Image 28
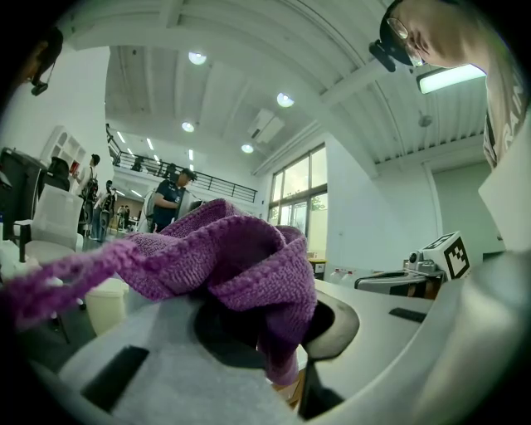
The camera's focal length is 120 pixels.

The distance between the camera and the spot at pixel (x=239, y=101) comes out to 3.6 meters.
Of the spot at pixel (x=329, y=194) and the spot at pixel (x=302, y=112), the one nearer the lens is the spot at pixel (x=329, y=194).
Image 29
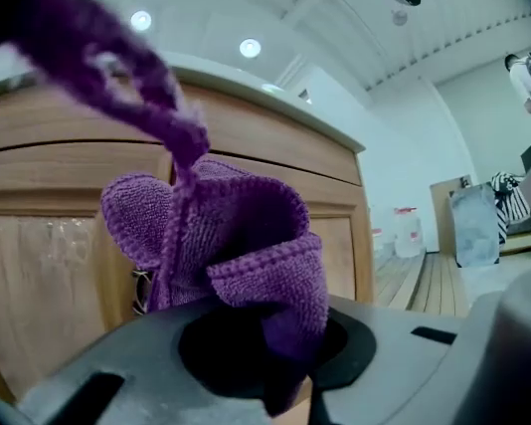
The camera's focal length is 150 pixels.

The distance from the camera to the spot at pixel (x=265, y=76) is 3.7 meters.
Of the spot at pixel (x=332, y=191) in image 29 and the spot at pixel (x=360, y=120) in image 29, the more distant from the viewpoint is the spot at pixel (x=360, y=120) in image 29.
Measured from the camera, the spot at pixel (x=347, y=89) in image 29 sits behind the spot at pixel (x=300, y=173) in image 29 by 1.6 meters.
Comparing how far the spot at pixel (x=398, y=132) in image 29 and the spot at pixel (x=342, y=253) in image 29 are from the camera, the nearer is the spot at pixel (x=342, y=253) in image 29.
